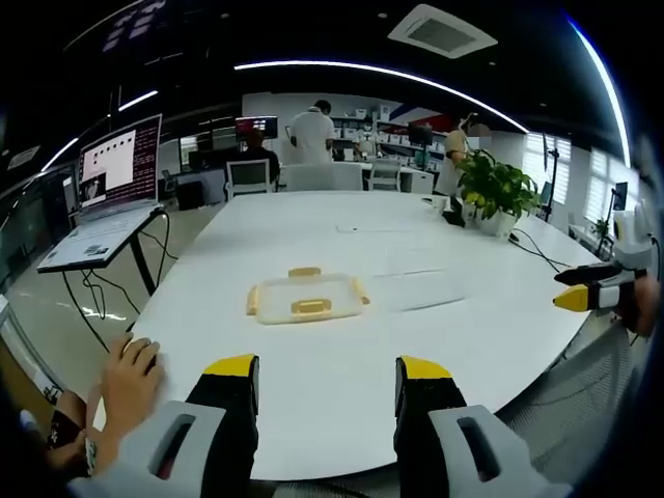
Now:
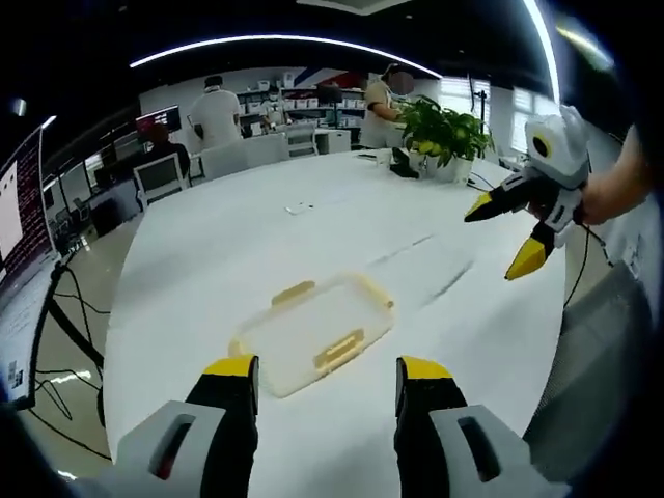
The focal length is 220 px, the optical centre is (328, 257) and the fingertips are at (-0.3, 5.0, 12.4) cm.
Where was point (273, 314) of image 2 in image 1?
[287, 283]
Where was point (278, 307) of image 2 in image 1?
[292, 279]
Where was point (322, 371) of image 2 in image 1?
[296, 317]
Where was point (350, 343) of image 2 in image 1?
[318, 306]
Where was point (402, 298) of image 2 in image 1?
[380, 301]
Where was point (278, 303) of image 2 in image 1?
[292, 276]
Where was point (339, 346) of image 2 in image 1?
[310, 303]
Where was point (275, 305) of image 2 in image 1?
[290, 277]
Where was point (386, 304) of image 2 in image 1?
[361, 299]
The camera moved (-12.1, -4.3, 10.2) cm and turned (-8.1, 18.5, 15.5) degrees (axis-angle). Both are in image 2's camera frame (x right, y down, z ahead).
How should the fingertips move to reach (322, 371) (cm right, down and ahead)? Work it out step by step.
In image 1: (296, 317)
Lens distortion: small
Without the rotation = (296, 317) rotated by (8.1, -18.5, -15.5) degrees = (235, 305)
Parallax in x = 235 - 322 = -87 px
Pixels from centre = 235 - 328 = -93 px
Depth = (focal length * move right - pixels from centre * move ahead) / parallax = (220 * (-12.1) - (-93) * 10.2) / (-87) = (-2662 - (-948.6)) / (-87) = -1713.4 / (-87) = 19.7 cm
Right of the camera ≈ -0.7 cm
Down from the camera ≈ 11.4 cm
From the fingertips = (right, down, depth) - fingertips = (-0.7, 11.4, 19.7) - (-0.3, 5.0, 12.4) = (-0.4, 6.4, 7.3) cm
Between the fingers? no
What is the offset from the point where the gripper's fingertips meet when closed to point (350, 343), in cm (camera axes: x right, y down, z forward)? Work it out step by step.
In image 1: (318, 306)
Lens distortion: small
Without the rotation = (318, 306) rotated by (8.1, -18.5, -15.5) degrees = (255, 287)
Parallax in x = 255 - 350 = -95 px
Pixels from centre = 255 - 328 = -73 px
Depth = (focal length * move right - pixels from centre * move ahead) / parallax = (220 * (-12.1) - (-73) * 10.2) / (-95) = (-2662 - (-744.6)) / (-95) = -1917.4 / (-95) = 20.2 cm
Right of the camera ≈ 2.1 cm
Down from the camera ≈ 8.4 cm
From the fingertips = (right, down, depth) - fingertips = (2.1, 8.4, 20.2) - (-0.3, 5.0, 12.4) = (2.4, 3.4, 7.8) cm
Between the fingers? no
